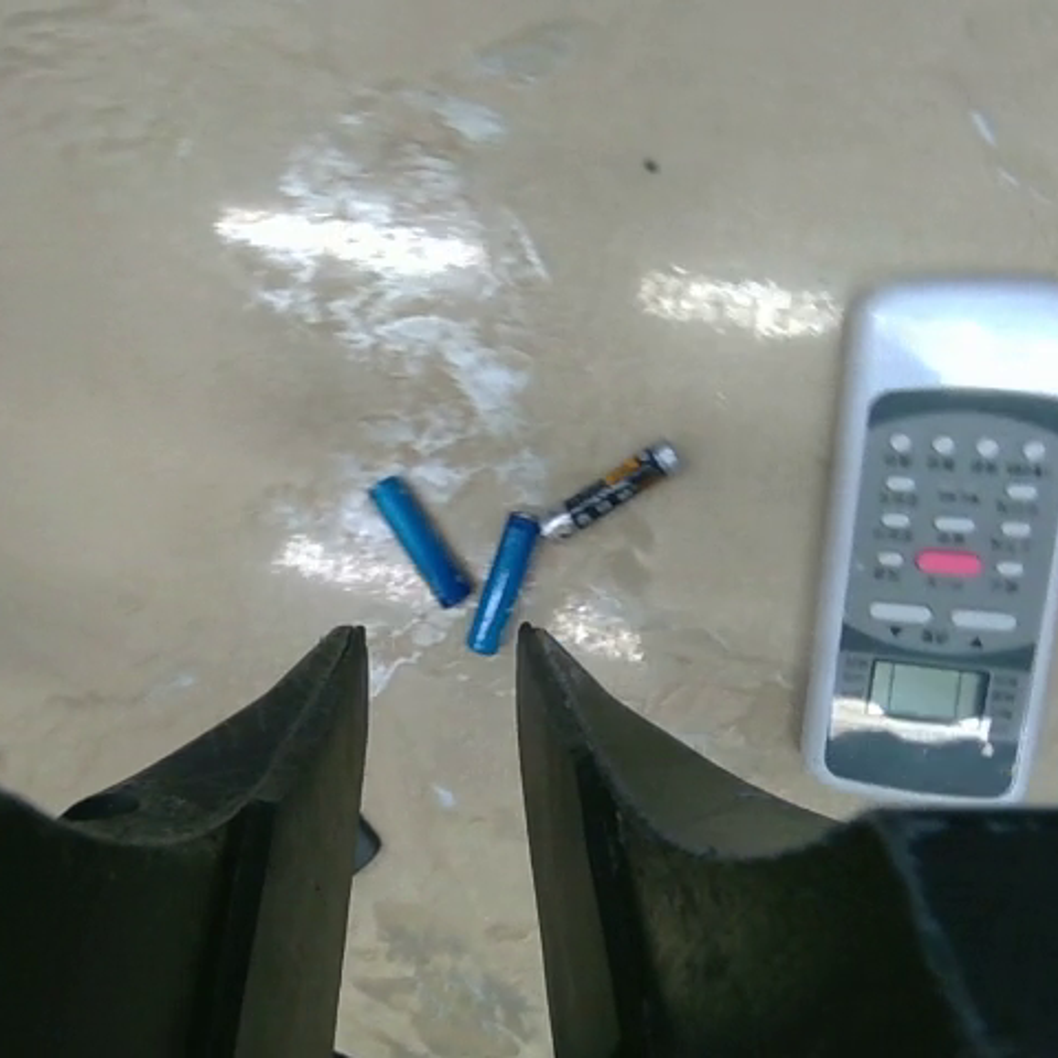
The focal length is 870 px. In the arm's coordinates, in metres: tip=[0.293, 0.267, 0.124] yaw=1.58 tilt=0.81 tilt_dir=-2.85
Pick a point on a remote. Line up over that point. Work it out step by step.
Remote: at (970, 373)
Where the gripper would land: (550, 563)
Offset right in the picture ≈ 0.103 m
Offset up in the picture ≈ 0.052 m
Picture right, in the arm's axes = (cos(yaw), sin(yaw)) = (cos(1.58), sin(1.58)) = (-0.009, 1.000)
Picture up, in the arm's axes = (-sin(yaw), cos(yaw)) = (-1.000, -0.009)
Move = offset right * picture right + offset up * picture up = 0.103 * (-0.009, 1.000) + 0.052 * (-1.000, -0.009) = (-0.053, 0.103) m
Goal = tip + move = (0.293, 0.267) + (-0.053, 0.103) = (0.240, 0.370) m
Distance to move = sqrt((-0.053)^2 + 0.103^2) = 0.116 m
Lined up before moving (within 0.02 m)? 0.116 >= 0.02, so no
